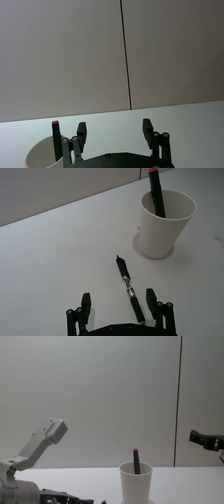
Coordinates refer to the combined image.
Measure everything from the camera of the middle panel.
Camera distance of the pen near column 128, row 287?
25.1 cm, roughly.

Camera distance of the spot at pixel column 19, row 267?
28.4 cm, roughly.

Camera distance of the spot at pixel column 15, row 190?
33.1 cm, roughly.

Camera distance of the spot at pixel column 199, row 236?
33.6 cm, roughly.

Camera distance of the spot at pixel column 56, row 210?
40.3 cm, roughly.

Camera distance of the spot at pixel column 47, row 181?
35.6 cm, roughly.

